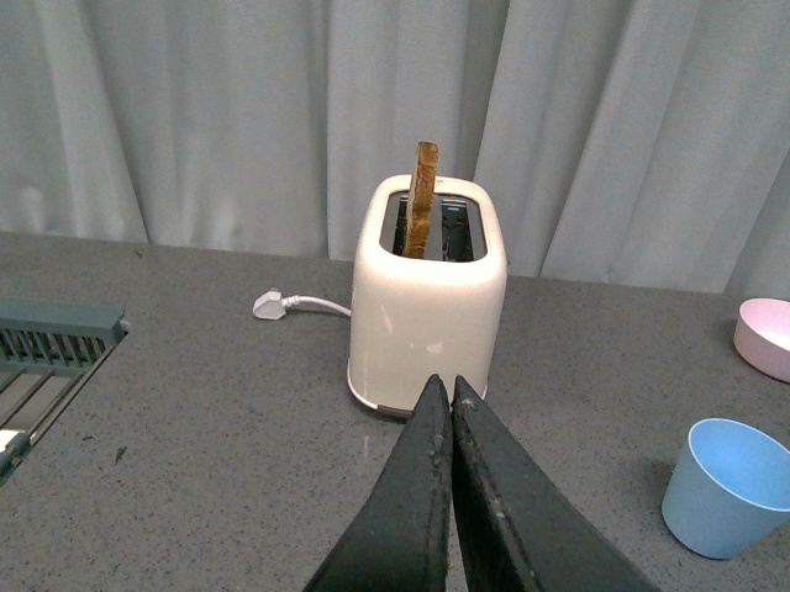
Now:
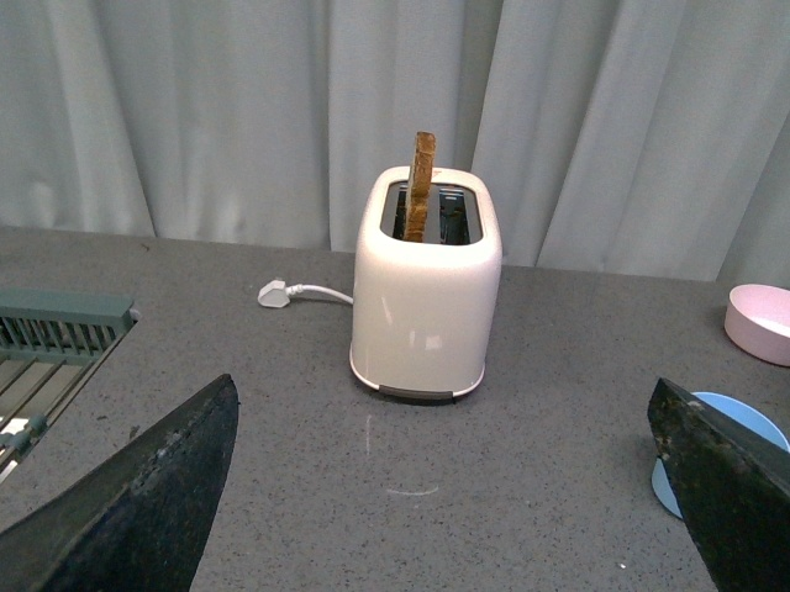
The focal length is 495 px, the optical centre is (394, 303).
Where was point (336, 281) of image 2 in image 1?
[334, 292]
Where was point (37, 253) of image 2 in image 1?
[26, 259]
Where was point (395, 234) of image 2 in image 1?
[395, 247]
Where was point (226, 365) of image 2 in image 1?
[219, 381]
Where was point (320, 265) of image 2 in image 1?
[317, 274]
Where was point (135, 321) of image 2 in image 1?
[125, 333]
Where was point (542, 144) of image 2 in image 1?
[547, 152]
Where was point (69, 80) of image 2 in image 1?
[59, 82]
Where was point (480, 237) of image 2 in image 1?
[484, 253]
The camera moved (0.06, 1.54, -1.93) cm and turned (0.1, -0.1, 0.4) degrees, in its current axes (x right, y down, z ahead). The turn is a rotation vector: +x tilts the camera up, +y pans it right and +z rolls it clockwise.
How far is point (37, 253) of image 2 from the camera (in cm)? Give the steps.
In image 1: (26, 259)
Lens distortion: small
Corrected for the turn = (26, 259) rotated by (-0.1, 0.1, -0.4) degrees = (27, 262)
Shift in x = 27 − 37 = -10 px
Pixels from centre = 27 − 394 = -367 px
Depth = (focal length × move right − pixels from centre × move ahead) ÷ shift = (495 × 0.06 − (-367) × (-1.93)) ÷ (-10) = (29.7 − 708.31) ÷ (-10) = -678.61 ÷ (-10) = 67.9 cm
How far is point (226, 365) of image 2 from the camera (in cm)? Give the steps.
In image 1: (219, 381)
Lens distortion: small
Corrected for the turn = (219, 381) rotated by (-0.1, 0.1, -0.4) degrees = (220, 383)
Shift in y = 383 − 365 = 18 px
Pixels from centre = 383 − 303 = 80 px
Depth = (focal length × move down − pixels from centre × move ahead) ÷ shift = (495 × 1.54 − 80 × (-1.93)) ÷ 18 = (762.3 − (-154.4)) ÷ 18 = 916.7 ÷ 18 = 50.9 cm
